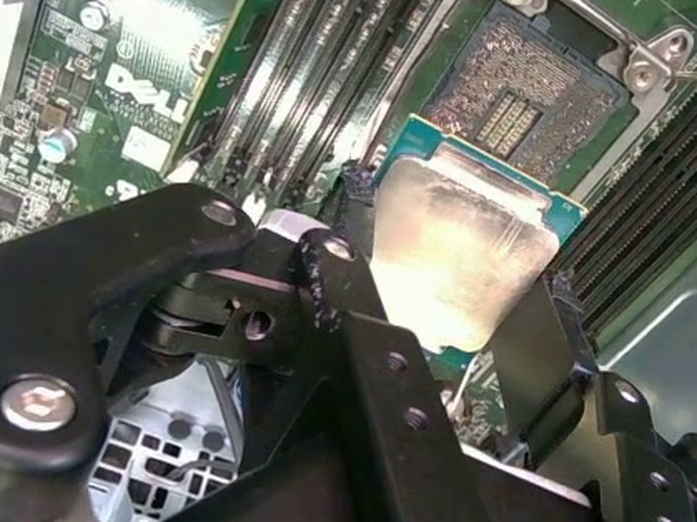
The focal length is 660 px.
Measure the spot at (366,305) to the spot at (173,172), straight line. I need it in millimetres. It comes to 119 mm.
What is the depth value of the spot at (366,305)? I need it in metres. Around 0.102 m.
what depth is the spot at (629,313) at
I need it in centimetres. That's 24.3 cm.
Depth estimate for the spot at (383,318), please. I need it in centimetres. The spot at (383,318) sits about 10.0 cm away.
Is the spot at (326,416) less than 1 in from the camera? No.
